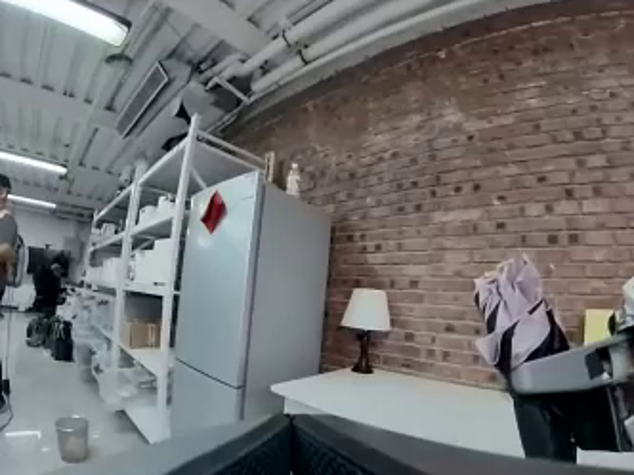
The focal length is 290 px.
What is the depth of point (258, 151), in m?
2.15
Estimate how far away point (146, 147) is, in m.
2.95
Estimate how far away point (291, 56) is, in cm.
165.9
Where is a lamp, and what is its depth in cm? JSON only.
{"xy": [369, 306], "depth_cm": 118.1}
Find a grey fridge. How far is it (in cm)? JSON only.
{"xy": [254, 275], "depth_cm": 109.3}
